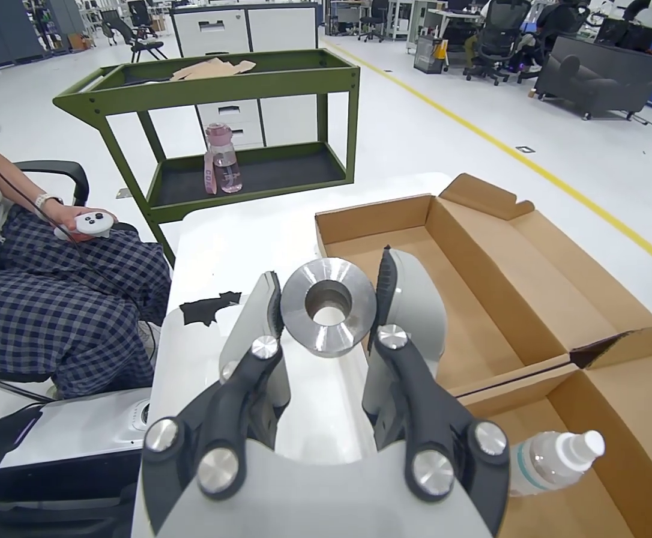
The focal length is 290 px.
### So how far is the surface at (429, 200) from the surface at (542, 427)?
14.3 inches

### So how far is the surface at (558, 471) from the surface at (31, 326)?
29.7 inches

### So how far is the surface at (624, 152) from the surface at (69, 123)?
193.3 inches

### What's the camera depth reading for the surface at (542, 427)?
11.4 inches

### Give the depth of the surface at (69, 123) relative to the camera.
104.2 inches

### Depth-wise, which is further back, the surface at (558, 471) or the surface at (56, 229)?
the surface at (56, 229)

